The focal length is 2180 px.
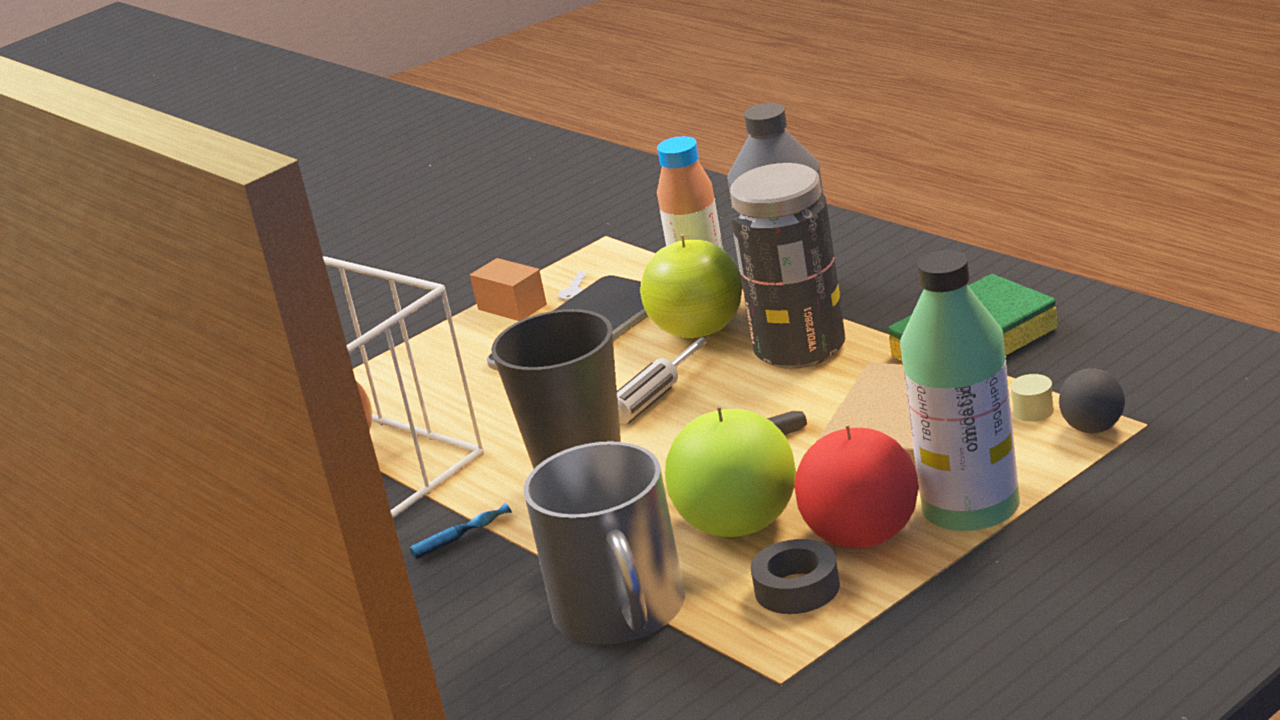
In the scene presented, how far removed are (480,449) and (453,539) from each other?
0.365 ft

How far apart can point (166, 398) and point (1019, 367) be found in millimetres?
862

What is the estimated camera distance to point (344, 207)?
78.48 inches

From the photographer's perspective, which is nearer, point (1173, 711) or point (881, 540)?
point (1173, 711)

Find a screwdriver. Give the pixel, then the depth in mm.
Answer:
(651, 384), 1562 mm

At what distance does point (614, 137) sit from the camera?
3.762 meters

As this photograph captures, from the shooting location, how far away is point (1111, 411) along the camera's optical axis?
141.5cm

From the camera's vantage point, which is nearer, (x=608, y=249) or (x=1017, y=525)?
(x=1017, y=525)

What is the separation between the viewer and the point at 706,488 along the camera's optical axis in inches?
53.56

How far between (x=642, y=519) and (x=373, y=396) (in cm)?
37.4

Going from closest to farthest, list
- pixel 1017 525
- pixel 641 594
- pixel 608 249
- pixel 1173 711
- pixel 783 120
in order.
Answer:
pixel 1173 711, pixel 641 594, pixel 1017 525, pixel 783 120, pixel 608 249

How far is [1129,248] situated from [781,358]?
1622mm

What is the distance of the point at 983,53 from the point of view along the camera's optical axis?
3.811 m

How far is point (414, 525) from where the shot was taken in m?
1.486

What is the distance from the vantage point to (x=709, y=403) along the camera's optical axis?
156.0 centimetres

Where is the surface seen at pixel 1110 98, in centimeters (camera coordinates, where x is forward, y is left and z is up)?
(354.8, -76.5, 42.5)

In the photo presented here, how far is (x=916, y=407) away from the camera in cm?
133.9

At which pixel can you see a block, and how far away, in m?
[508,289], 1.716 m

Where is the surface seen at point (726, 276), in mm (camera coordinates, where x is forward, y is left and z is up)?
(1618, -64, 62)
